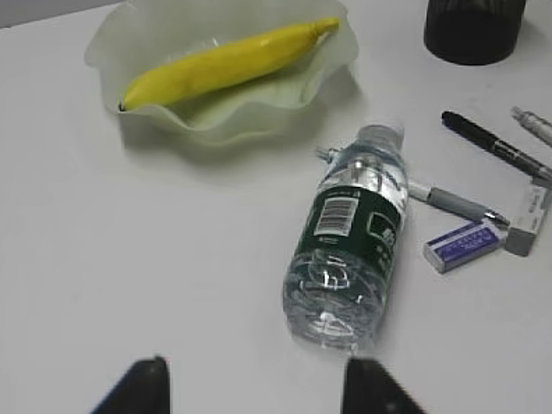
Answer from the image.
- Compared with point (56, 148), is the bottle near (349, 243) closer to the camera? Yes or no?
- Yes
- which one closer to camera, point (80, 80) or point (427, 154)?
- Point (427, 154)
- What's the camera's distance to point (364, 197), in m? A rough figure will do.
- 0.41 m
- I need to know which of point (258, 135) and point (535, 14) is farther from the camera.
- Point (535, 14)
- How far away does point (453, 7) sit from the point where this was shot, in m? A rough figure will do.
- 0.57 m
